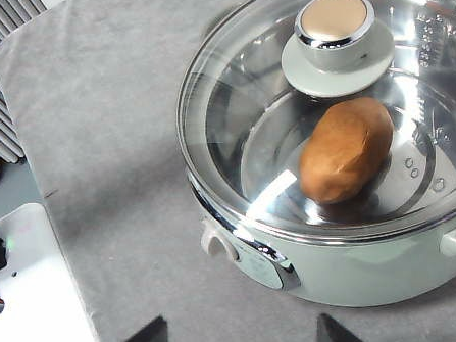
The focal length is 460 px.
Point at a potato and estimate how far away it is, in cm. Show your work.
Position in the image: (346, 150)
Edge pixels: (315, 201), (375, 100)
Apparent span = √((375 - 315)² + (201 - 100)²) = 117 px
Actual span ≈ 9.0 cm
Distance = focal length · actual span / apparent span = 460 · 9.0 / 117 = 35.4 cm
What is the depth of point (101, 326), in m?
0.43
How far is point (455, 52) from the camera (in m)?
0.34
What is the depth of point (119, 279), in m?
0.45
